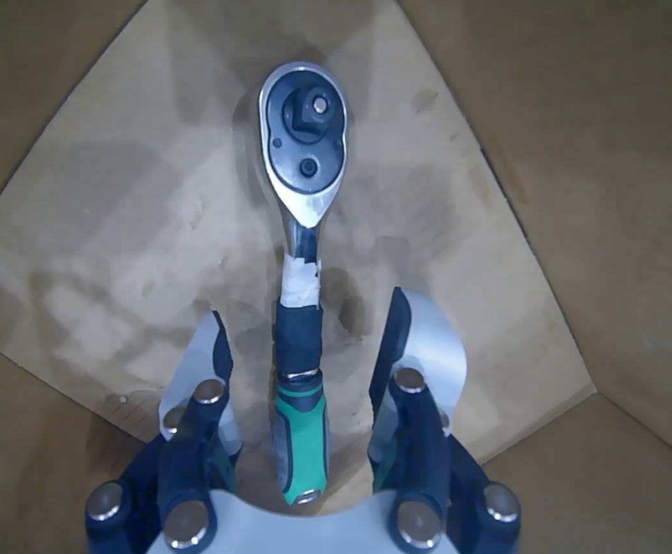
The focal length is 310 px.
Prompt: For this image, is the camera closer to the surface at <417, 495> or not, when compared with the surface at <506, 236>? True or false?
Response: true

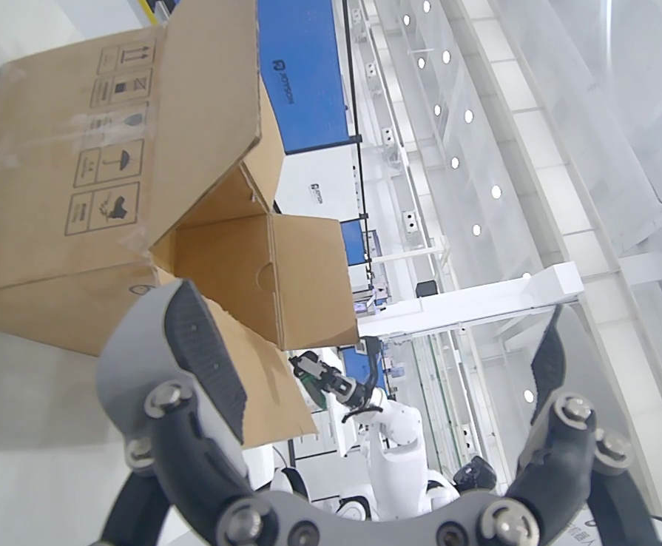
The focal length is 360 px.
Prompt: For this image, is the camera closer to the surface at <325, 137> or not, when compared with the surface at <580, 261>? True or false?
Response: true

